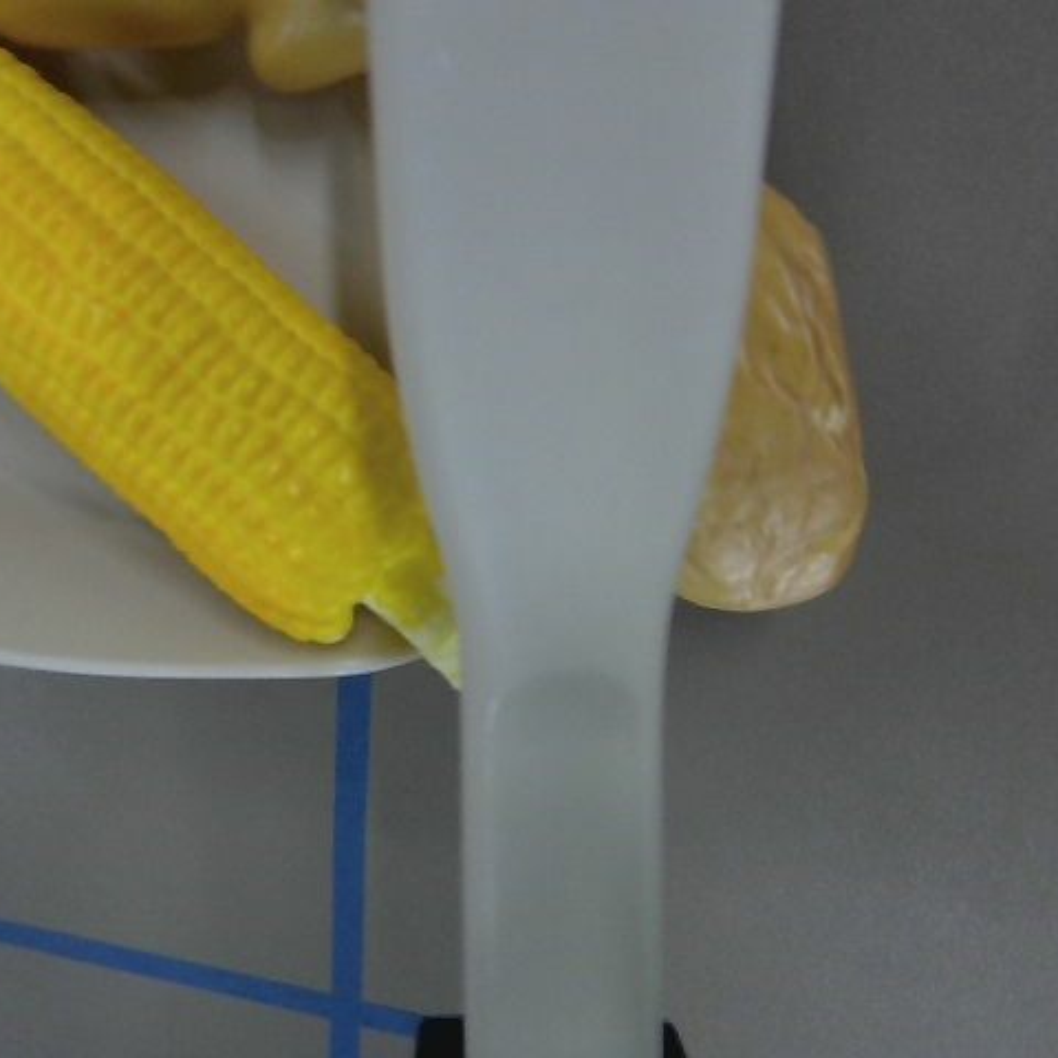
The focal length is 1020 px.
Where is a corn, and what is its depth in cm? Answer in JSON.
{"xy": [128, 320], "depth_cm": 18.6}
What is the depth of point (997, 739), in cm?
25.1
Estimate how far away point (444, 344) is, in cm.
11.6
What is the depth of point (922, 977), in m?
0.276
